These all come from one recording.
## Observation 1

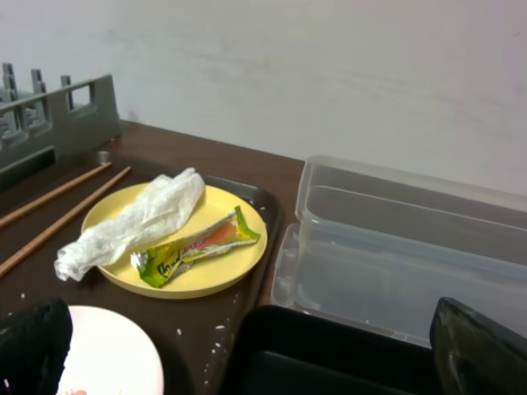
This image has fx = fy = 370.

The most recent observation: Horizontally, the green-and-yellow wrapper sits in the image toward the left.
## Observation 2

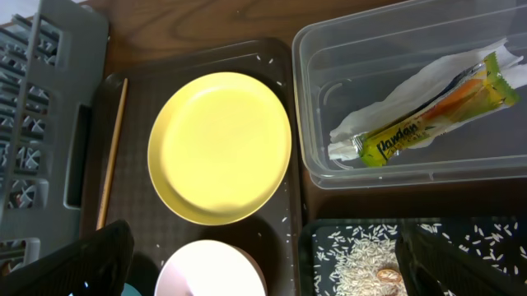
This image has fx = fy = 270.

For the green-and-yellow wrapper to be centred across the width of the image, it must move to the left.
